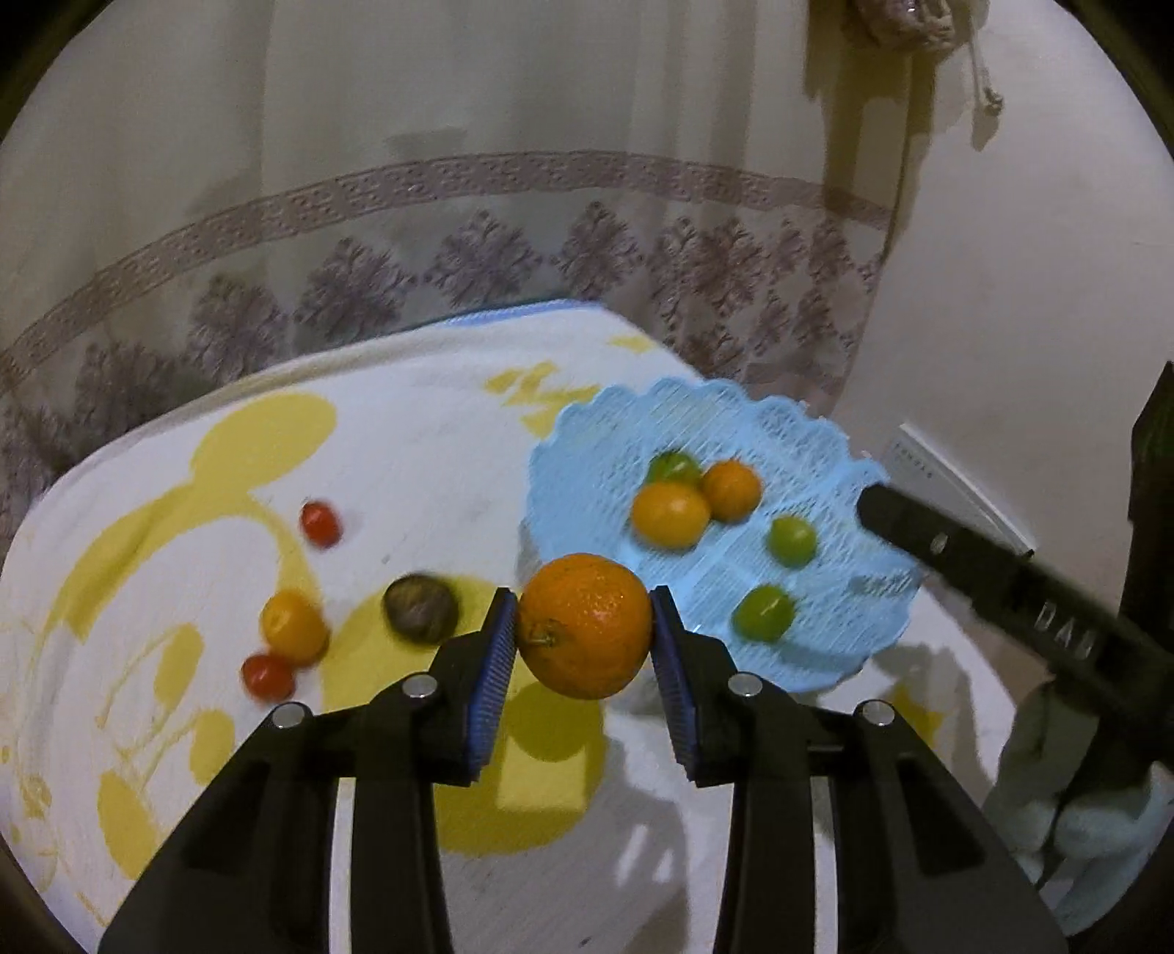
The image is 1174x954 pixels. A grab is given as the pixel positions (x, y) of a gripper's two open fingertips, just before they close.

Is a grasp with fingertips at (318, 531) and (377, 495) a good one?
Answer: No

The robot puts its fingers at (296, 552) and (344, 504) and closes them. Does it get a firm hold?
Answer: Yes

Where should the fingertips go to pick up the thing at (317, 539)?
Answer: [[293, 548], [352, 511]]

